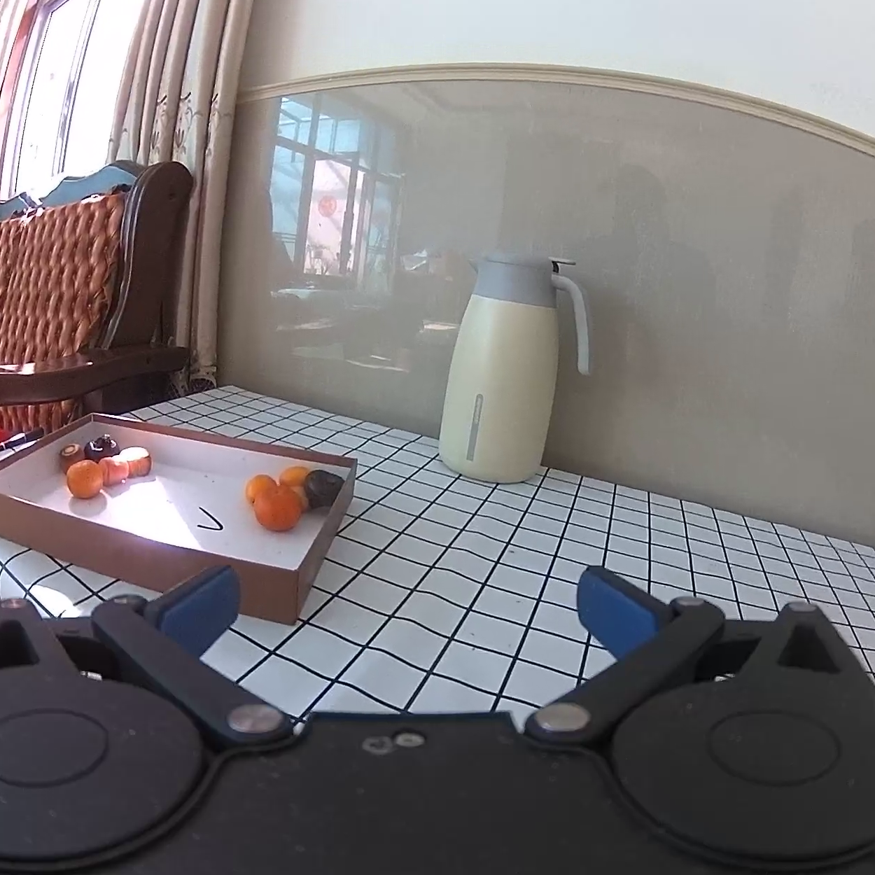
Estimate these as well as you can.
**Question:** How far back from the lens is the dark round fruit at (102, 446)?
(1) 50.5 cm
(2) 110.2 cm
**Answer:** 1

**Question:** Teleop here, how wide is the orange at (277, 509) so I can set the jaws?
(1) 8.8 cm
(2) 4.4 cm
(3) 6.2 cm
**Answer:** 2

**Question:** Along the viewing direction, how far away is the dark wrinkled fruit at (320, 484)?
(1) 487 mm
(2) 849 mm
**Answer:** 1

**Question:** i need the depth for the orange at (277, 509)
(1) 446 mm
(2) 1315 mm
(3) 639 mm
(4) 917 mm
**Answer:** 1

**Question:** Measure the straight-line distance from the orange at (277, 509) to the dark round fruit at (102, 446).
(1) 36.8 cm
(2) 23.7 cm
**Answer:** 2

